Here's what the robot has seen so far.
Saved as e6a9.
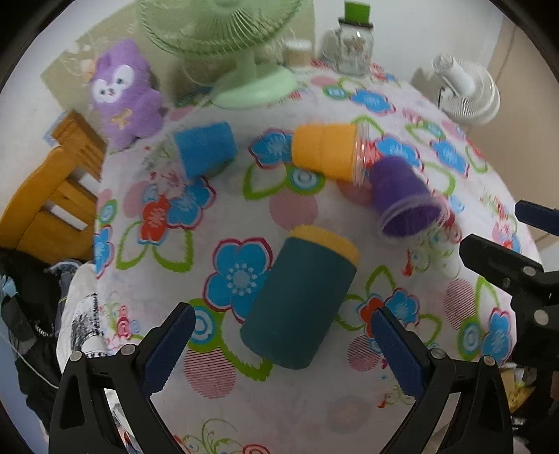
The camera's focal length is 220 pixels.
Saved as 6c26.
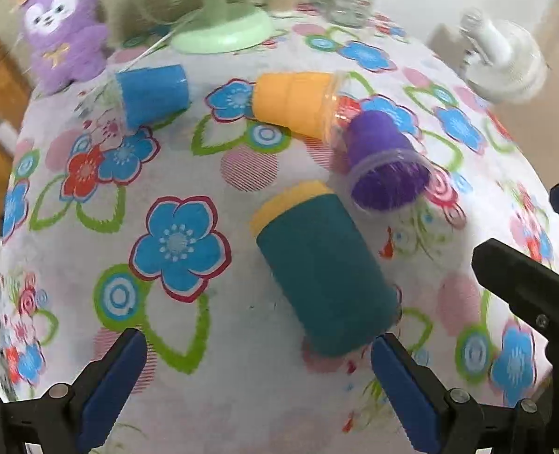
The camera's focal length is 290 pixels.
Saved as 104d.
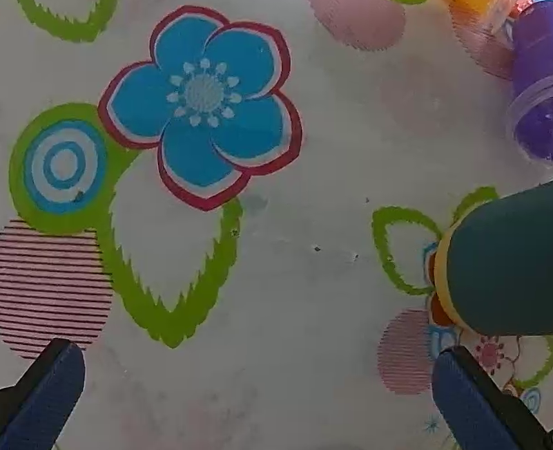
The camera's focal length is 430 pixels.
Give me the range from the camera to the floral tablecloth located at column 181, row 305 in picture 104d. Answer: 16.0 cm
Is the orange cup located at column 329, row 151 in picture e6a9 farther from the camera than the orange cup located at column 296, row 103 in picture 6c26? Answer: nope
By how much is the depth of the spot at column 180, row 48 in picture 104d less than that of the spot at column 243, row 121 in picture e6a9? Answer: 12.7 cm
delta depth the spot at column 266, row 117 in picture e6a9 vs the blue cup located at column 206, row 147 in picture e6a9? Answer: 7.5 cm
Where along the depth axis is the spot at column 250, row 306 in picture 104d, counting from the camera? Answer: 16.5 cm
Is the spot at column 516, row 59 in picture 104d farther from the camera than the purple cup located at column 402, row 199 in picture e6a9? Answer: yep
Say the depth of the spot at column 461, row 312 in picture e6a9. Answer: 17.8 cm
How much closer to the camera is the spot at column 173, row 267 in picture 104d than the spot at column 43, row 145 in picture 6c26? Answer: 11.4 cm
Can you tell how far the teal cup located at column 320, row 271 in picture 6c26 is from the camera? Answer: 17.0 cm
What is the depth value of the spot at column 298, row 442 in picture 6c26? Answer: 16.7 cm
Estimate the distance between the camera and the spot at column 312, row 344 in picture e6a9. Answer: 14.9 cm
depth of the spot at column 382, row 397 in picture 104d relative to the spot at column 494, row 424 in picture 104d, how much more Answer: 9.3 cm
